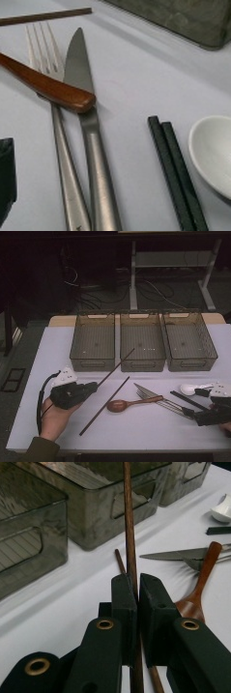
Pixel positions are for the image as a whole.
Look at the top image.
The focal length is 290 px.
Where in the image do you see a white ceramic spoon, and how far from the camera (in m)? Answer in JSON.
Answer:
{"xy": [221, 154], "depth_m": 0.141}

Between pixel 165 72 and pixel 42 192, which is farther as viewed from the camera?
pixel 165 72

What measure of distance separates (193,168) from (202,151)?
0.016m

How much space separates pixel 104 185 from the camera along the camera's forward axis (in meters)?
0.141

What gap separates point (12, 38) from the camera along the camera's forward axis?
252 mm

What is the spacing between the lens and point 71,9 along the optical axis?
27.7 cm

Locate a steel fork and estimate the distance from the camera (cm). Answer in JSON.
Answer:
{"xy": [62, 156], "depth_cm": 15.7}

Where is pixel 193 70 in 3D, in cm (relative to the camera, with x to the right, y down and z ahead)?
(5.4, -3.1, 20.4)

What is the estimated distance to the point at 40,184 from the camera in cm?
14.8

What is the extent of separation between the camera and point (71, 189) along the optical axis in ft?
0.467

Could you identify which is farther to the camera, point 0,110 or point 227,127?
point 0,110

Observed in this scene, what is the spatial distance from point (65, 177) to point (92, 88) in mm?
69

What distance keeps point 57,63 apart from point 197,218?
15.0 cm

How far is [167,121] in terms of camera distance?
0.549ft

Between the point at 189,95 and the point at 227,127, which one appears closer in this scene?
the point at 227,127

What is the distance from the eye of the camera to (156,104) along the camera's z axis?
7.21 inches

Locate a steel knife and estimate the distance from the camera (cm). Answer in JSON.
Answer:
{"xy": [90, 137], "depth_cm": 16.4}

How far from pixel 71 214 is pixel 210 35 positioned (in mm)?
157

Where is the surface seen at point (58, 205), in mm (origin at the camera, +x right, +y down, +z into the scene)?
(-29, 45, 139)

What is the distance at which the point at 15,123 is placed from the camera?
7.11 inches
